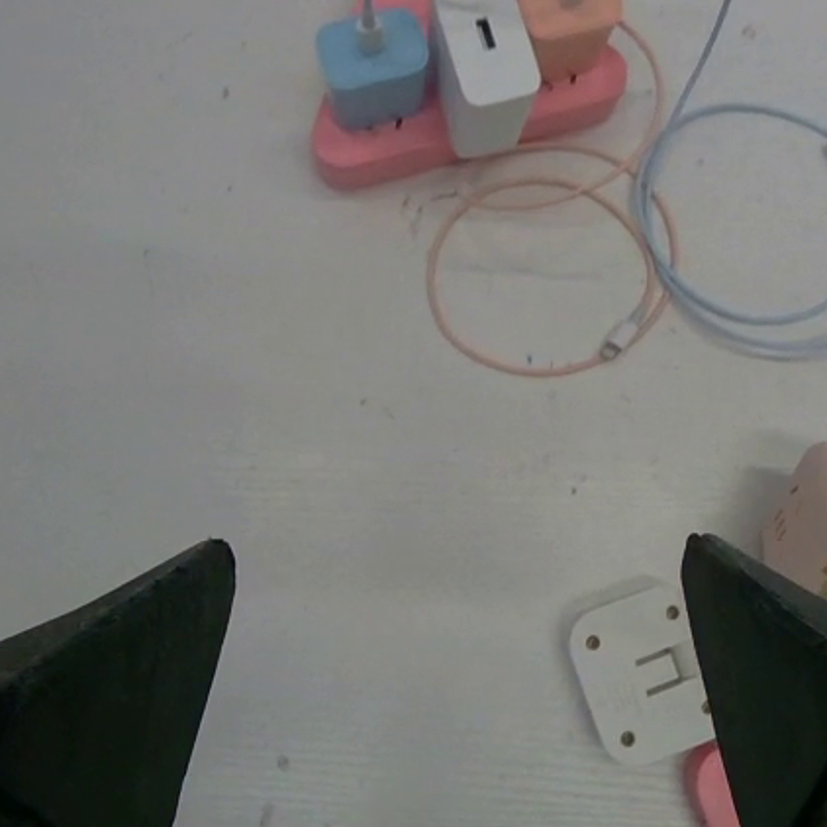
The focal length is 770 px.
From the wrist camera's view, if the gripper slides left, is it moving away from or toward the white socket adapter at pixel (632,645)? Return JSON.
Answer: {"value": "away from"}
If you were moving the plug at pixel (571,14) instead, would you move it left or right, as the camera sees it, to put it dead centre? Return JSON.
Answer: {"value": "left"}
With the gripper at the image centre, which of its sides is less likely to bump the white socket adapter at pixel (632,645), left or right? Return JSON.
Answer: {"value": "left"}
